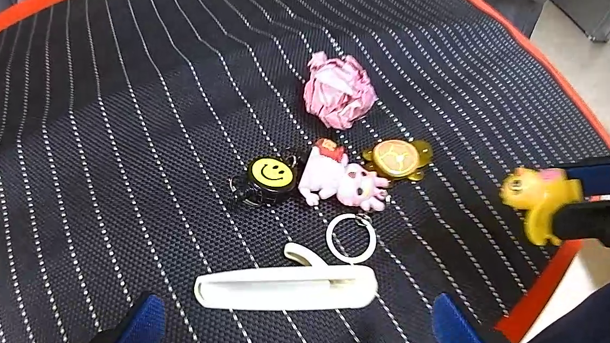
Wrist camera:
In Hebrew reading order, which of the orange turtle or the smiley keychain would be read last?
the smiley keychain
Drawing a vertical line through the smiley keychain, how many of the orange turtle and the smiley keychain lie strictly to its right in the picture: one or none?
one
